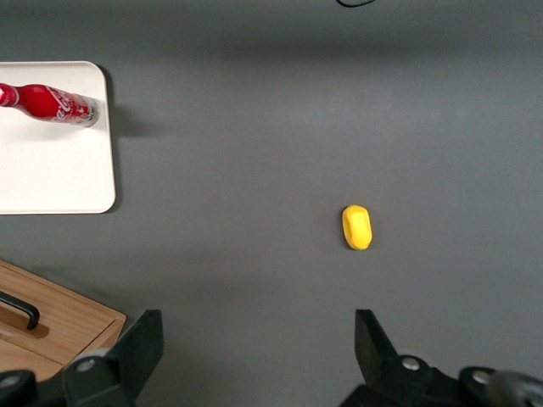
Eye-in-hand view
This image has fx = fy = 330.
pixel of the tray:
(51, 170)
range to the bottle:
46.2 cm.
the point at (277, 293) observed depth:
62.8 cm.
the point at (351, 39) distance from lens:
56.0 cm.
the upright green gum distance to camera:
Not in view.
